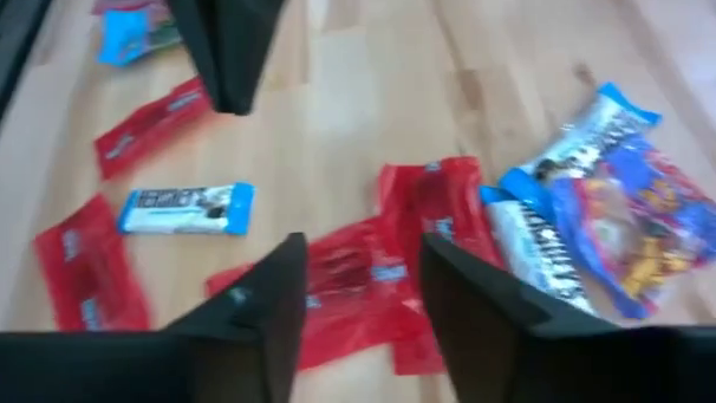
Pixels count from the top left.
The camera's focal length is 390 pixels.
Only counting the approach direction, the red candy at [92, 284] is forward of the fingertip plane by 10.0 centimetres.
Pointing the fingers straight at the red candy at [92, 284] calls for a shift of 15.9 centimetres to the left and 8.2 centimetres down.
